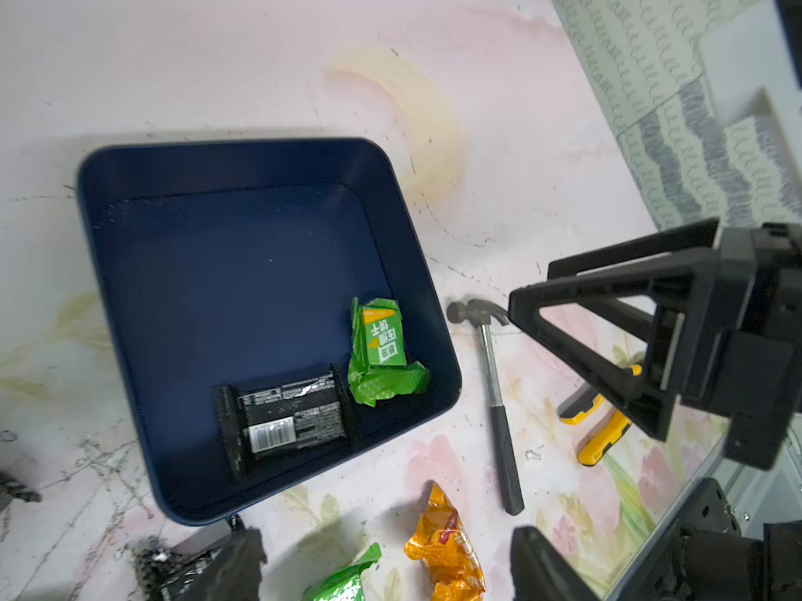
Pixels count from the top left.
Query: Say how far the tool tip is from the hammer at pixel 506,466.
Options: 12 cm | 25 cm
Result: 25 cm
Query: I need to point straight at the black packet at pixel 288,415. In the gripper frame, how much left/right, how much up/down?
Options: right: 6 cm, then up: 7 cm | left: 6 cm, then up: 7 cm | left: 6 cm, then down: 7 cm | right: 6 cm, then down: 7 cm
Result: left: 6 cm, then down: 7 cm
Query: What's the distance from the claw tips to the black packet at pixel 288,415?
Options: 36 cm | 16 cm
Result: 16 cm
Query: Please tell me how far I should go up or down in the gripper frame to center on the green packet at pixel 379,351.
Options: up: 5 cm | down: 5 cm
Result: down: 5 cm
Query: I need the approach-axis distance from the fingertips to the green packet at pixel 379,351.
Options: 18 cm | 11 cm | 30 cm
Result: 18 cm
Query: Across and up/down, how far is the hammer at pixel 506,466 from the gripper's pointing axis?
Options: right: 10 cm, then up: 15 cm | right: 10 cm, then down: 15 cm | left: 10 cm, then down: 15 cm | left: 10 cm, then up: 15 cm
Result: right: 10 cm, then down: 15 cm
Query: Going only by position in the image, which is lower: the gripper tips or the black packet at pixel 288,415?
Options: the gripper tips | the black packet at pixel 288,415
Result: the gripper tips
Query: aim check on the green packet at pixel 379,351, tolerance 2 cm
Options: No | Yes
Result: No
